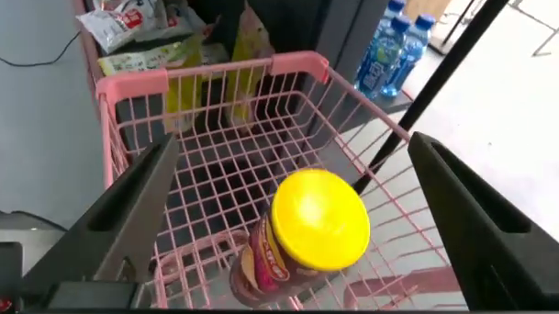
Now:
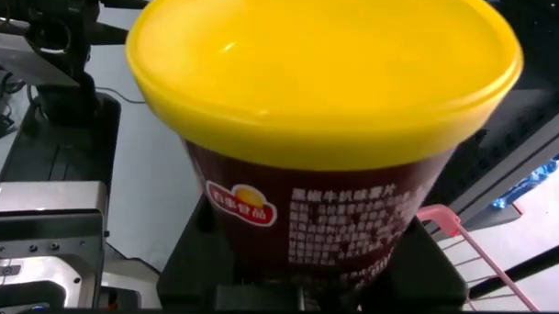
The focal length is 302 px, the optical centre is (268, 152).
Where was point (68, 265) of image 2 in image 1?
out of view
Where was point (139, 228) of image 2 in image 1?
[35, 195]
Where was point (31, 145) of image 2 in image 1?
out of view
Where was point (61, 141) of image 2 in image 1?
out of view
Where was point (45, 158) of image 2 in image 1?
out of view
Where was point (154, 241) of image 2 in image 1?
[55, 205]
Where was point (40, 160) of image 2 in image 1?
out of view
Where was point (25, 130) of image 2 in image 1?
out of view
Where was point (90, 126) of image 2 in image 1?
out of view
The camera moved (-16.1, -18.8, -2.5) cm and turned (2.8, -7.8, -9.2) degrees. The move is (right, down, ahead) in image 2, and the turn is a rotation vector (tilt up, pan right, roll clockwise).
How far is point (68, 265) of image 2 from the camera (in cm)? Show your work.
Same point in image 1: out of view, so can't triangulate
Estimated depth ≈ 34.7 cm
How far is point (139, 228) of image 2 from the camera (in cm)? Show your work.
Same point in image 1: (35, 195)
Lens distortion: small
Without the rotation = (35, 195) rotated by (-2.8, 7.8, 9.2) degrees = (89, 174)
Parallax in y = 174 − 228 = -54 px
Pixels from centre = 174 − 152 = 22 px
Depth = (focal length × move down − pixels from centre × move ahead) / parallax = (302 × (-18.8) − 22 × (-2.5)) / (-54) = (-5677.6 − (-55)) / (-54) = -5622.6 / (-54) = 104.1 cm
